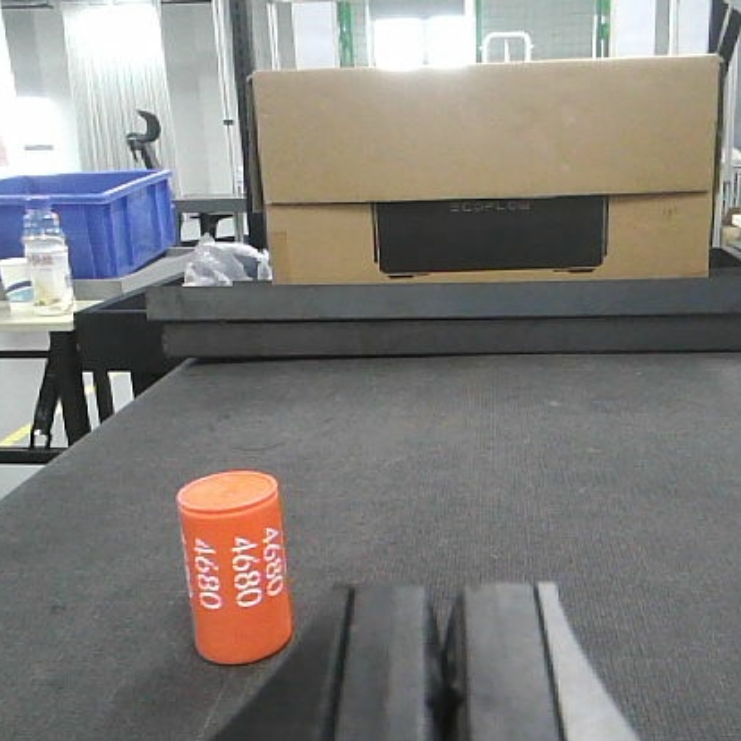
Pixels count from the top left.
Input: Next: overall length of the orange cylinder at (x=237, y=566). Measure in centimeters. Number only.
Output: 8.8
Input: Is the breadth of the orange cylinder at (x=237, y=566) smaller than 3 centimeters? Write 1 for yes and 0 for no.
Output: 0
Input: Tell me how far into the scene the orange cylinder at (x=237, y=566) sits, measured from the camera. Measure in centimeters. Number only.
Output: 38.6
